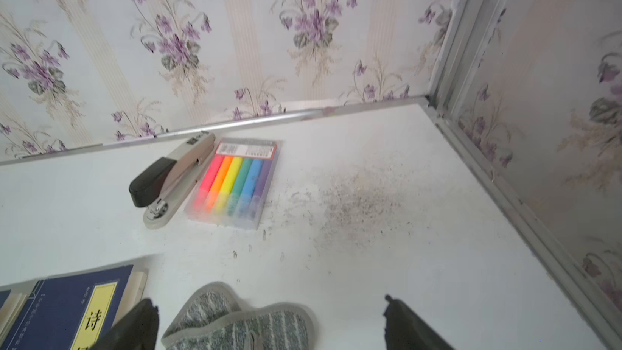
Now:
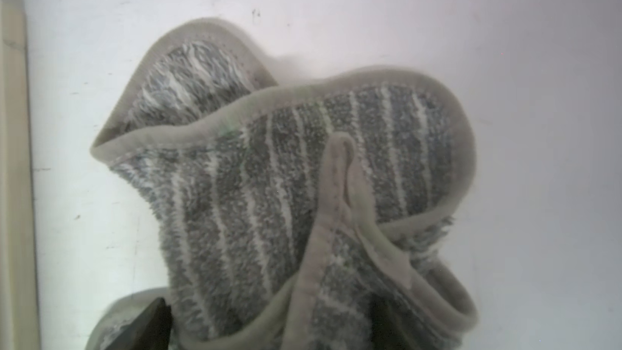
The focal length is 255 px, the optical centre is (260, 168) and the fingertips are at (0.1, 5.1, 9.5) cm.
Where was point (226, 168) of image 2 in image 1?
[214, 346]
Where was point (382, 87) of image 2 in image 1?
[281, 312]
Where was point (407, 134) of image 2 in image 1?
[291, 333]
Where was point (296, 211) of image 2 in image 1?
out of view
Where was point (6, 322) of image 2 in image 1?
out of view
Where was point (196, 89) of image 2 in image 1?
[208, 312]
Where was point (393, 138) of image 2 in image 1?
[286, 335]
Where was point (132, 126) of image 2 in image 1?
[178, 329]
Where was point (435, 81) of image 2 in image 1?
[302, 309]
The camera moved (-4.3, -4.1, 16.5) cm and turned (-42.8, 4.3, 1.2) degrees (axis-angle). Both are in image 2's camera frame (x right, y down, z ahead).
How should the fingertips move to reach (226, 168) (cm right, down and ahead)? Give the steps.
Match in image 1: (214, 346)
Lens distortion: small, but non-square pixels can throw off triangulation
Depth by eye ≈ 8.7 cm
Right of the camera = (x − centre x) × depth ÷ focal length = (226 − 260) × 8.7 ÷ 255 = -1.2 cm
Down from the camera = (y − centre y) × depth ÷ focal length = (168 − 168) × 8.7 ÷ 255 = 0.0 cm
From the fingertips = (right, down, depth) − fingertips = (-1.2, 0.0, 8.7) − (0.1, 5.1, 9.5) = (-1.3, -5.1, -0.8) cm
Would the fingertips close on that exact spot? no
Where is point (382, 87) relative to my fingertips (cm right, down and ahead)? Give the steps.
Match in image 1: (281, 312)
Lens distortion: small
Without the rotation = (281, 312) rotated by (42.8, -4.3, -1.2) degrees = (260, 107)
Disparity in x = 260 − 382 = -122 px
Pixels from centre = 260 − 260 = 0 px
Depth = (focal length × move right − pixels from centre × move ahead) ÷ disparity = (255 × (-4.3) − 0 × 16.5) ÷ (-122) = (-1096.5 − 0) ÷ (-122) = -1096.5 ÷ (-122) = 9.0 cm
Right of the camera ≈ 4.3 cm
Down from the camera ≈ -2.7 cm
From the fingertips = (right, down, depth) − fingertips = (4.3, -2.7, 9.0) − (0.1, 5.1, 9.5) = (4.2, -7.8, -0.5) cm
Would the fingertips close on that exact spot? no
